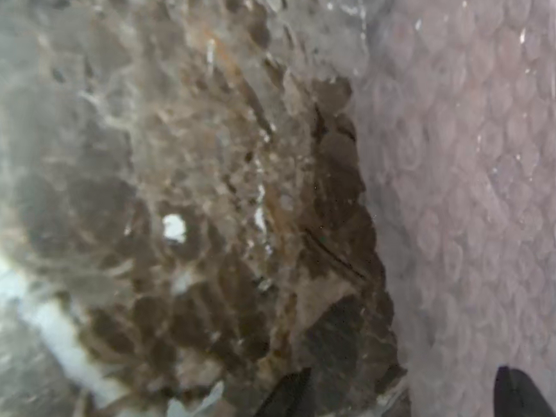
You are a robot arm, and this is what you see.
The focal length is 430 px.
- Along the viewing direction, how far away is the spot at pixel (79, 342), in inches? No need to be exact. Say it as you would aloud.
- Four inches.
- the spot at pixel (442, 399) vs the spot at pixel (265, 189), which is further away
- The spot at pixel (442, 399).
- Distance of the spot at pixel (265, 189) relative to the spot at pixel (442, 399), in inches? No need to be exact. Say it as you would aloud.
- Three inches.
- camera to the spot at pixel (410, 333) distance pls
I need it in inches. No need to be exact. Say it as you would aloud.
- Five inches.
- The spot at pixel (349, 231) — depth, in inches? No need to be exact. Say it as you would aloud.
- Four inches.
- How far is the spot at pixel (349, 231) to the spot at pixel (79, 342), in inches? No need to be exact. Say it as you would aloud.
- Two inches.
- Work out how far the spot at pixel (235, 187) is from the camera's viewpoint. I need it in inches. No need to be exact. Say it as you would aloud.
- Four inches.
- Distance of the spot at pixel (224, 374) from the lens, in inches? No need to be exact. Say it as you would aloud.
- Four inches.
